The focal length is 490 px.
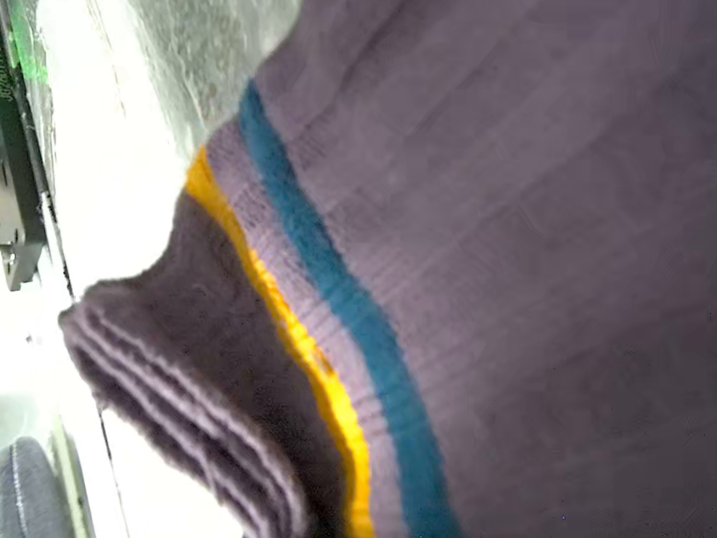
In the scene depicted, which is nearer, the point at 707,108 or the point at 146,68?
the point at 707,108

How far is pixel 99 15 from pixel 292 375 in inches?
5.27

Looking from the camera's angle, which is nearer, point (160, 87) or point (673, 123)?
point (673, 123)

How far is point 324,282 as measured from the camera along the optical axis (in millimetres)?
74

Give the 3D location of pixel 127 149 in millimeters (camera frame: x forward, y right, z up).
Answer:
(141, -72, 35)

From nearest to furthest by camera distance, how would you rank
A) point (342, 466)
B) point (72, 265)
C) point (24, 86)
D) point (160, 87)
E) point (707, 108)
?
point (707, 108)
point (342, 466)
point (160, 87)
point (72, 265)
point (24, 86)

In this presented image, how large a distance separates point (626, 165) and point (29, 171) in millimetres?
254

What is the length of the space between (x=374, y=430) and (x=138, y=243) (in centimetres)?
10.4

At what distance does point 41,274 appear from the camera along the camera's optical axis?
0.764ft

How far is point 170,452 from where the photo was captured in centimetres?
8.3

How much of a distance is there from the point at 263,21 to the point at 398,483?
78 mm

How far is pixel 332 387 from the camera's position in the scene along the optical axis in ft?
0.25

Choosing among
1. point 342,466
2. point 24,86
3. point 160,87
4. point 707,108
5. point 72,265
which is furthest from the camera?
point 24,86

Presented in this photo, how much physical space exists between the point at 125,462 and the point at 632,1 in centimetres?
19.3

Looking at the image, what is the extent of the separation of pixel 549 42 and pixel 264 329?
2.24 inches

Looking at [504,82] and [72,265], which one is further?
[72,265]

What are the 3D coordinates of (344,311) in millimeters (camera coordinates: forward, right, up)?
(72, -3, -6)

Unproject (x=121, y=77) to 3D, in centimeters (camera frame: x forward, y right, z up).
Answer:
(13.8, -7.2, 5.4)

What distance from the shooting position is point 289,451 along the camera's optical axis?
8.1 cm

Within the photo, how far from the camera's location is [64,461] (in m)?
0.23

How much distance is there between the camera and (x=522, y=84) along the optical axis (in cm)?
5.4

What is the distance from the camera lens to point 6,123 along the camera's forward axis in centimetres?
22.1

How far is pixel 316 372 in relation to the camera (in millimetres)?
79
